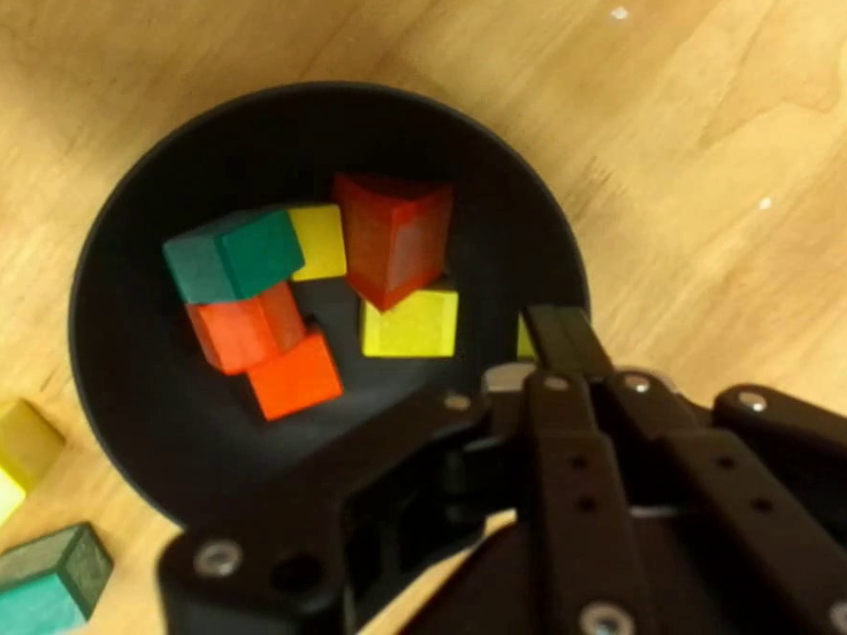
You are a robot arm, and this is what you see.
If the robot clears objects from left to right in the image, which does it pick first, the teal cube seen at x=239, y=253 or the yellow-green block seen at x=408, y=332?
the teal cube
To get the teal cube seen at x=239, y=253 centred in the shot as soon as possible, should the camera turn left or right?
left
